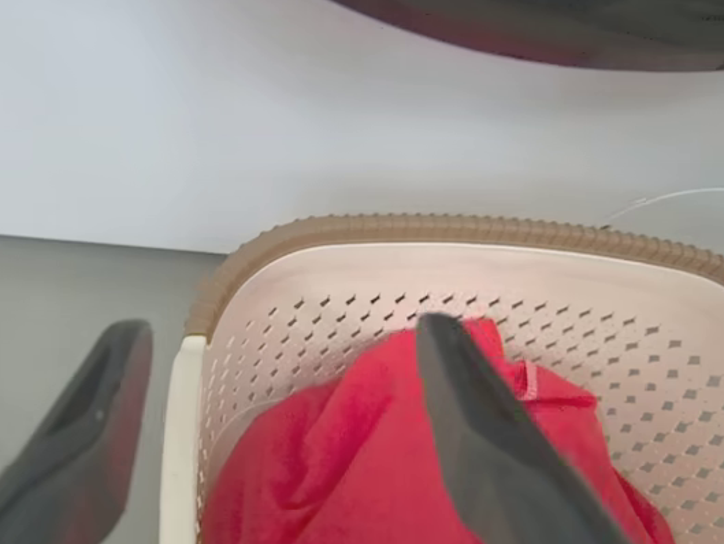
**Is the spot at pixel column 442, row 114 located more distant from the camera compared to the spot at pixel column 300, row 29? Yes or no?**
Yes.

**Is the camera more than 0.4 m away from the washing machine at pixel column 104, row 39? Yes or no?**
No.

**From where the camera sits, does the spot at pixel column 704, row 47 lie nearer than the spot at pixel column 429, row 74? Yes or no?**
Yes.

**Camera distance of the spot at pixel column 200, row 59?**
0.24 m.

**What's the depth to the spot at pixel column 253, row 4?**
0.22 m.

**Depth to the spot at pixel column 379, row 256, please.**
0.28 m.

**What distance separates the washing machine at pixel column 104, row 39 from the spot at pixel column 300, row 29?**
0.07 m.

